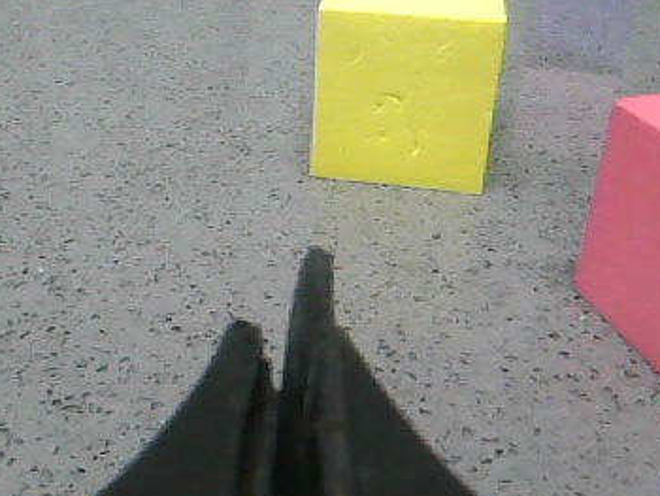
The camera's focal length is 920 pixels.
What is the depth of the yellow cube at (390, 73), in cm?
30.0
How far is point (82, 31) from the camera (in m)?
0.458
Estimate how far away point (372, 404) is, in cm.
9.7
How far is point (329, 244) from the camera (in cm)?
28.6
